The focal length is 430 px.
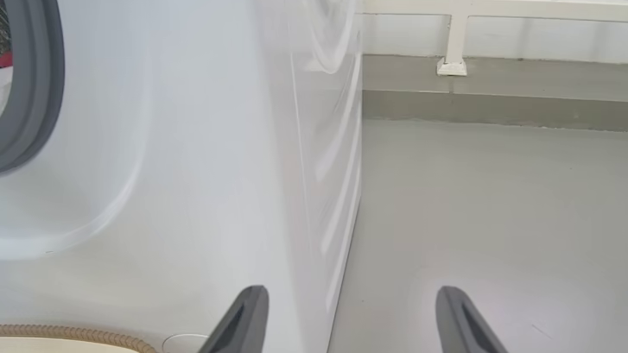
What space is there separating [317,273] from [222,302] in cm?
8.8

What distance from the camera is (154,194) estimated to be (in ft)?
0.95

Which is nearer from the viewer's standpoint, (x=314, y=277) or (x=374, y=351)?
(x=314, y=277)

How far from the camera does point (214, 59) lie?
8.91 inches

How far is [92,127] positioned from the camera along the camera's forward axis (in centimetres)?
29.2

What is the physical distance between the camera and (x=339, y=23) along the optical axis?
0.40 metres

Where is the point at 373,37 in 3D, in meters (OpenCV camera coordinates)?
(0.138, -0.321, 1.017)

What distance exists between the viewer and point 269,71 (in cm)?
22.9

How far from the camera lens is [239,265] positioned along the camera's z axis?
31.3 centimetres

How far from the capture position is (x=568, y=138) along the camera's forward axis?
2.780ft

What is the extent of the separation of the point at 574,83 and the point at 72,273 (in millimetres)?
1005

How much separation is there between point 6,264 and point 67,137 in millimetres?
167

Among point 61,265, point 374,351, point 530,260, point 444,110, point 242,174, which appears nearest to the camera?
point 242,174

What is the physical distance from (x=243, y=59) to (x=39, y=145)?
19.0 cm

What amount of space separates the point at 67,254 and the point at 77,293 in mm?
53

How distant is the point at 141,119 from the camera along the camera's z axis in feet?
0.88

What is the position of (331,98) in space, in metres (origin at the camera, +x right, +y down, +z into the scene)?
(0.015, -0.070, 0.393)

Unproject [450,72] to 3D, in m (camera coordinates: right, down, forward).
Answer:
(0.304, -0.233, 0.959)

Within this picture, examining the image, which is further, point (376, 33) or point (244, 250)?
point (376, 33)

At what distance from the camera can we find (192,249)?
0.31 metres

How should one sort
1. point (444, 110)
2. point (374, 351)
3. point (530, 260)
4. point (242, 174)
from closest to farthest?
point (242, 174)
point (374, 351)
point (530, 260)
point (444, 110)

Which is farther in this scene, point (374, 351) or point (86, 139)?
point (374, 351)

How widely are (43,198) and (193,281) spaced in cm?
13.6
